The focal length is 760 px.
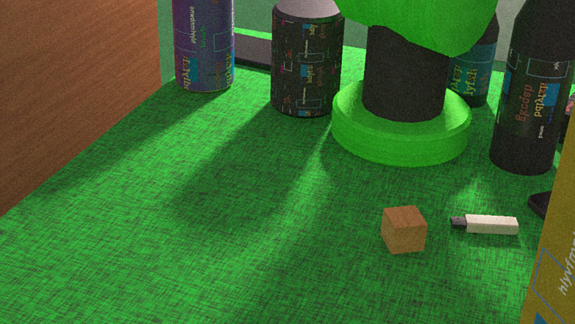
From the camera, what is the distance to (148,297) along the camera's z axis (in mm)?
543

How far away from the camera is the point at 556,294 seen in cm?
35.8

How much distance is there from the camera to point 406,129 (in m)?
0.698

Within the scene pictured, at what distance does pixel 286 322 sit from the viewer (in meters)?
0.525

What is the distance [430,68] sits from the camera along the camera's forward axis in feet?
2.250

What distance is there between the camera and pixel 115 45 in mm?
963

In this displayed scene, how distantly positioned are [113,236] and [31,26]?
1.019 feet

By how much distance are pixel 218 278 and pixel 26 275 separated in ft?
0.463

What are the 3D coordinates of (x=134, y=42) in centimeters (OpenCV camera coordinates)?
(-20.4, -15.9, 100.7)

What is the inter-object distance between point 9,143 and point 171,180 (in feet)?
0.764

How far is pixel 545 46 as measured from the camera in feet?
2.092

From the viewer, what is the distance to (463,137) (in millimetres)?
717

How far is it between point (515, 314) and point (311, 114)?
0.320m

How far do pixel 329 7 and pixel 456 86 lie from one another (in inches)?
6.66

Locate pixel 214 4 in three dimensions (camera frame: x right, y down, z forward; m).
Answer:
(-0.075, -0.162, 0.776)

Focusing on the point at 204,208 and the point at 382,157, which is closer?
the point at 204,208

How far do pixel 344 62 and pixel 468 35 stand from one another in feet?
0.863

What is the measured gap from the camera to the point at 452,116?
0.725m

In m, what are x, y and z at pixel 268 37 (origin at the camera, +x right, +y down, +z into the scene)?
(-0.024, -0.160, 0.977)
